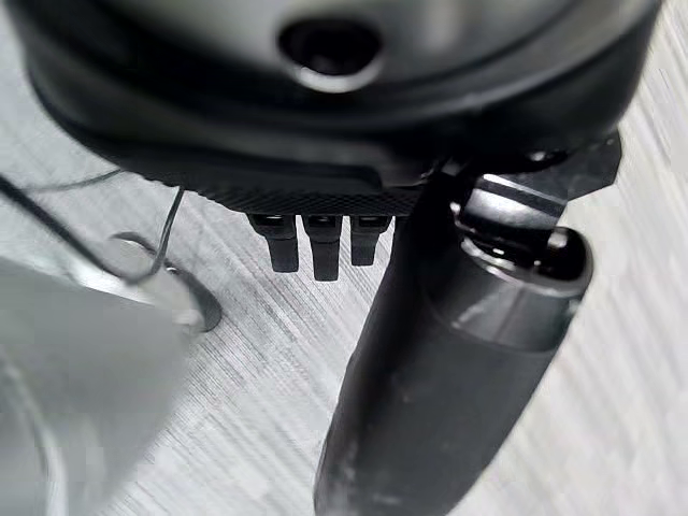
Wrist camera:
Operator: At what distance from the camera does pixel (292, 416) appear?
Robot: Approximately 613 mm
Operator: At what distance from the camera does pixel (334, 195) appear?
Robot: Approximately 80 mm
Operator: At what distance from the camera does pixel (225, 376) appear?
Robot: Approximately 567 mm
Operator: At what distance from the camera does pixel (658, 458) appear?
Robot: Approximately 1073 mm
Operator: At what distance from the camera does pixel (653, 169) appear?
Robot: Approximately 888 mm
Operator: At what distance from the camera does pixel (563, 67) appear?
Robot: Approximately 53 mm
